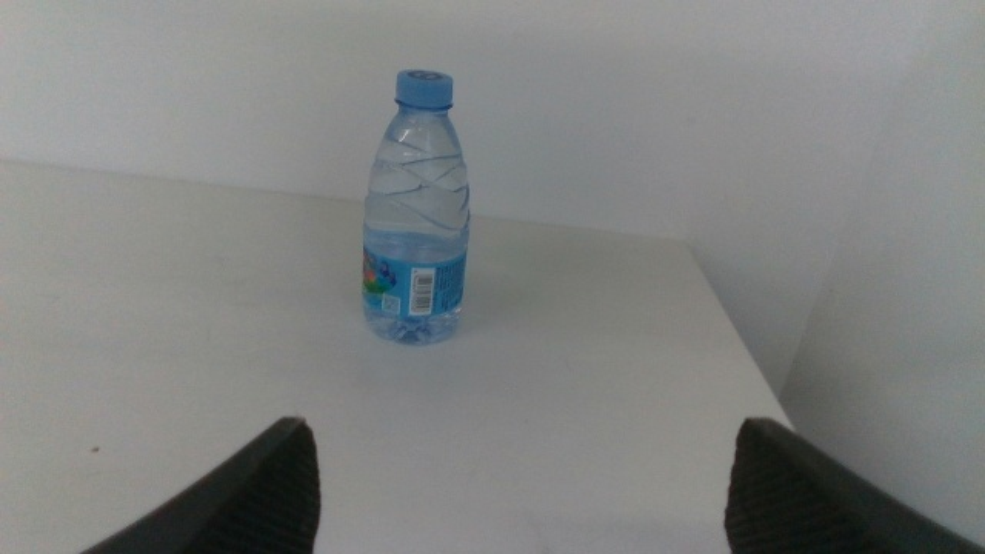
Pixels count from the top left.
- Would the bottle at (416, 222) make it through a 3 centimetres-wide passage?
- No
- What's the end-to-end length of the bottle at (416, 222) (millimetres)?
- 170 millimetres
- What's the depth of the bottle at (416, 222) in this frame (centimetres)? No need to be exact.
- 42 centimetres
